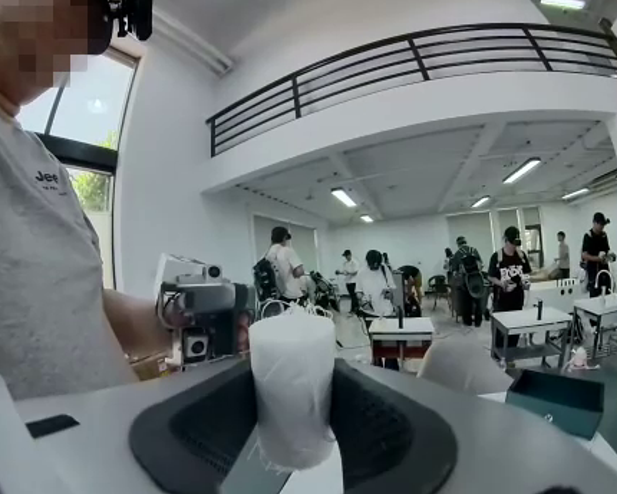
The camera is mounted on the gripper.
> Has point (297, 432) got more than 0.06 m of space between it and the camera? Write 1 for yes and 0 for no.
1
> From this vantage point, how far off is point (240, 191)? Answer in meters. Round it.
3.8
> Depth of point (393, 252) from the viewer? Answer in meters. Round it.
6.0
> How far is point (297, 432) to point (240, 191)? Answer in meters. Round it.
4.1
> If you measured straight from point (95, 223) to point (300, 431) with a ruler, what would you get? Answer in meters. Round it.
3.1
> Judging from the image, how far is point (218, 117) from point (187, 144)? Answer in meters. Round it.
0.7
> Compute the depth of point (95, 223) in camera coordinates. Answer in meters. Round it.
1.9
